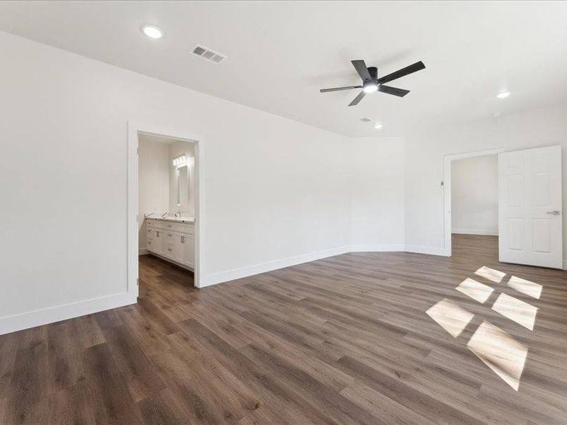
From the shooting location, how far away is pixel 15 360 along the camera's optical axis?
196 cm

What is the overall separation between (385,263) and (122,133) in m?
4.82

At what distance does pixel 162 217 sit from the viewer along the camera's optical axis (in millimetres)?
5632

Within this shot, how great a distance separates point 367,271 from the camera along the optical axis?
4.50m

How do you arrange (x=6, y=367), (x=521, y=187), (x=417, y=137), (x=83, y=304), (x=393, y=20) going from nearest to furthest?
(x=6, y=367) < (x=393, y=20) < (x=83, y=304) < (x=521, y=187) < (x=417, y=137)

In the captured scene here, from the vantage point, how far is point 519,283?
12.2 feet

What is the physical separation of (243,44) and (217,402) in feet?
10.1

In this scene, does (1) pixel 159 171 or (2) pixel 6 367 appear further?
(1) pixel 159 171

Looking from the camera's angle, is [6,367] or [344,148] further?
[344,148]

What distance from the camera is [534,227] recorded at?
467 cm

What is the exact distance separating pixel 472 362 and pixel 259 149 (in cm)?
385

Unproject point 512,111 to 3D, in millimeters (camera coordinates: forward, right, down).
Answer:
(4716, 4184, -1849)

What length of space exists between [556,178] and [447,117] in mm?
2037

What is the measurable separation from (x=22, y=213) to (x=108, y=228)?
28.3 inches

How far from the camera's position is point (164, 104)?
340cm

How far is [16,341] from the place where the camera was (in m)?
2.25

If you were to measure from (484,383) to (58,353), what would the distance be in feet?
10.3

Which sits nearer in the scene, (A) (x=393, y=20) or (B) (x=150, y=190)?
(A) (x=393, y=20)

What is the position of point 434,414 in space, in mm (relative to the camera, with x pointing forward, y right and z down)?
(1410, 829, 1105)

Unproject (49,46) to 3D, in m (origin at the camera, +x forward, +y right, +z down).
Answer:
(2.63, -2.41, -1.71)

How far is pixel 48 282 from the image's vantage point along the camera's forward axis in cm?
261

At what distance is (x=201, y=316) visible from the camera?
8.95 ft

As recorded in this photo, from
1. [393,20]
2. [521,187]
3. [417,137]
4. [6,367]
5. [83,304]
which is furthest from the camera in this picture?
[417,137]
